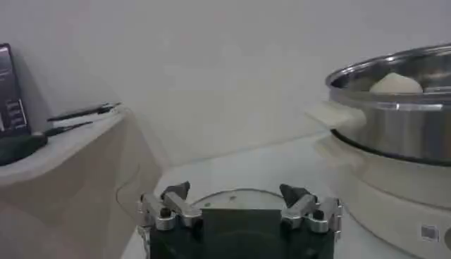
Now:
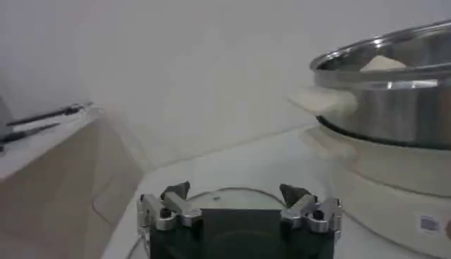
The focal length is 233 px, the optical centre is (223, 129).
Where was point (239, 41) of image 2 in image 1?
[259, 51]
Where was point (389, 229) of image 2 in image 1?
[393, 235]
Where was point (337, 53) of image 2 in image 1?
[352, 68]
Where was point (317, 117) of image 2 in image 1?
[330, 130]
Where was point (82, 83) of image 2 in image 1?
[112, 85]
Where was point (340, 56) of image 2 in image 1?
[355, 71]
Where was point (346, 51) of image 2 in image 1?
[361, 67]
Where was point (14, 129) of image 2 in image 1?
[54, 124]
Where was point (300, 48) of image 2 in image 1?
[317, 59]
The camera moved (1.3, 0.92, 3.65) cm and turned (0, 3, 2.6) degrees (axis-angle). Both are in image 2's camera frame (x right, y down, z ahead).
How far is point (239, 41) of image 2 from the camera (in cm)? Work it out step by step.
Match in image 1: (259, 51)
Lens distortion: small
Corrected for the turn = (259, 51) rotated by (0, -3, -2.6) degrees = (243, 50)
Parallax in y = 50 - 41 = 9 px, too small to triangulate
Depth ≈ 58.3 cm
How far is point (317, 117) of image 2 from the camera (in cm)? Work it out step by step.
Match in image 1: (330, 130)
Lens distortion: small
Corrected for the turn = (330, 130) rotated by (0, -3, -2.6) degrees = (316, 126)
Parallax in y = 126 - 117 = 9 px, too small to triangulate
Depth ≈ 33.2 cm
